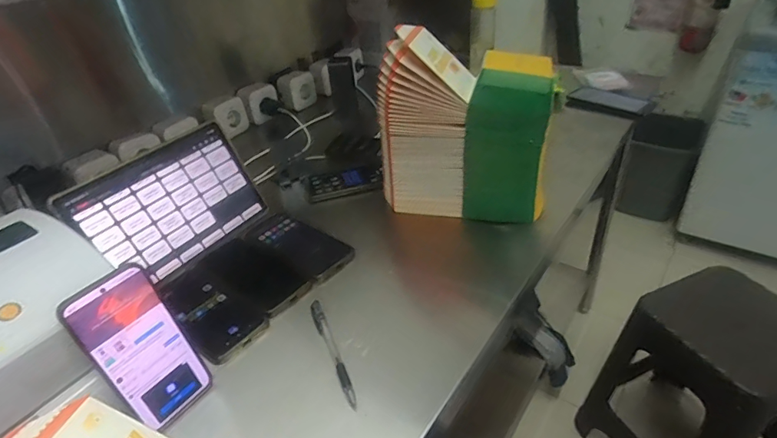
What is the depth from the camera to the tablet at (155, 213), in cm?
65.7
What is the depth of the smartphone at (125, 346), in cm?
44.3
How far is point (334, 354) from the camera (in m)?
0.515
